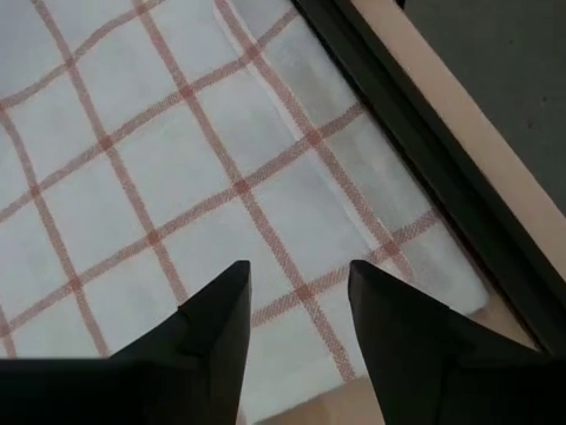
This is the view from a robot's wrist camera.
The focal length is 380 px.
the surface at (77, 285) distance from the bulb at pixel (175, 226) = Not found.
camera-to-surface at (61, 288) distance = 22.4 centimetres.
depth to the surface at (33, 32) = 25.0 centimetres.
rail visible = Yes.
